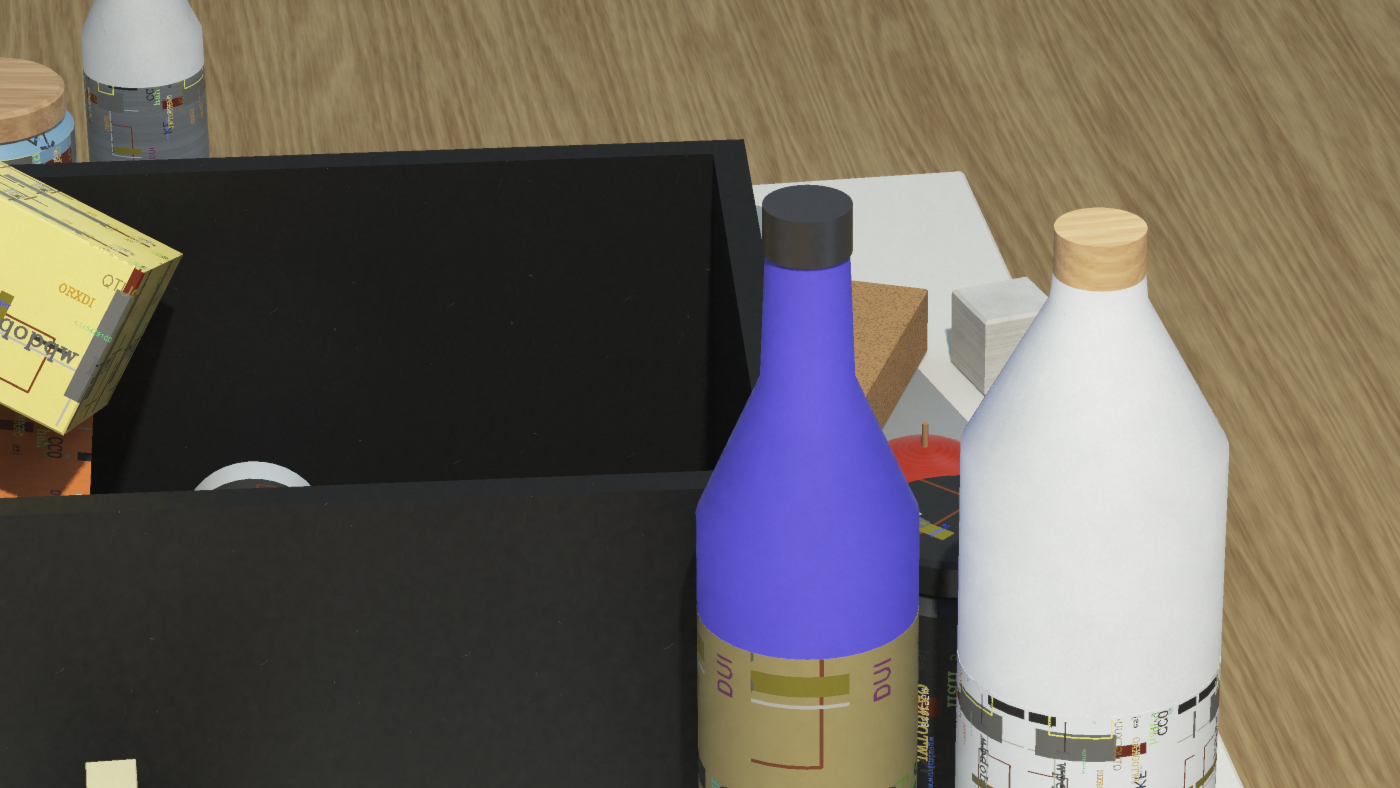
camera-to-bottle near (x=807, y=543) distance (m) = 1.69
range to the point at (x=84, y=567) (m) = 1.77
the point at (x=826, y=404) depth from viewpoint (m) = 1.69
distance between the point at (x=382, y=577) and the bottle near (x=807, y=543) (m) = 0.17
the point at (x=826, y=404)–the point at (x=817, y=744) distance (m) = 0.12
range to the point at (x=30, y=121) (m) = 2.21
the point at (x=714, y=428) distance to camera (m) = 2.09
the point at (x=817, y=744) observed depth (m) = 1.73
